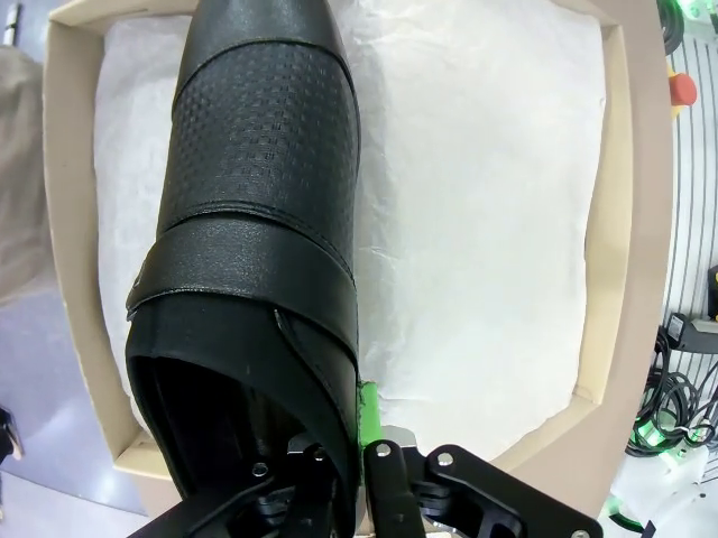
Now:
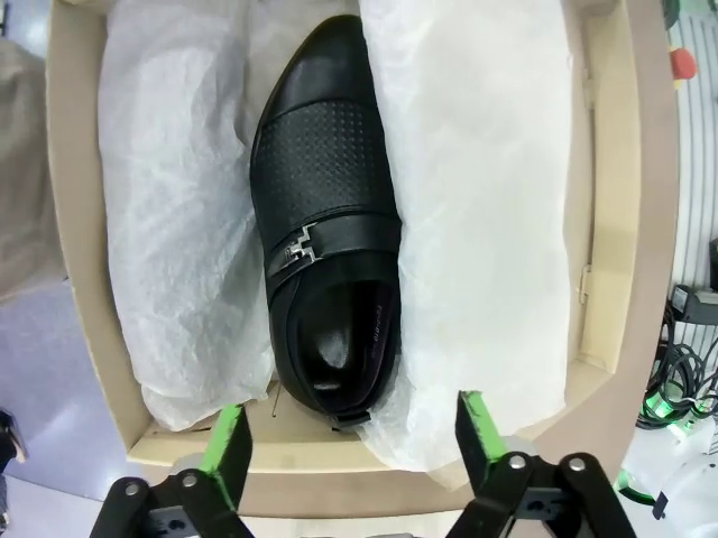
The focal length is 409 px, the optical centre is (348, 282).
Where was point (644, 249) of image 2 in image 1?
[635, 279]
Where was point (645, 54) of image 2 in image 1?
[644, 79]
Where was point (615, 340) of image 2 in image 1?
[602, 370]
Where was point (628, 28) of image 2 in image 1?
[627, 52]
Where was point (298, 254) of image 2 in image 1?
moved
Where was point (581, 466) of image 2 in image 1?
on the gripper
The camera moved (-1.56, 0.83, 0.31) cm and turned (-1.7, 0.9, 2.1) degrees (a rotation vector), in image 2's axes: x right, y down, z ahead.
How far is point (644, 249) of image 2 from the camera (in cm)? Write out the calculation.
In image 1: (635, 279)
Lens distortion: too large to triangulate
Estimated depth ≈ 27.4 cm
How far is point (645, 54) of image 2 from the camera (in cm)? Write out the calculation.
In image 1: (644, 79)
Lens distortion: too large to triangulate
Estimated depth ≈ 22.7 cm
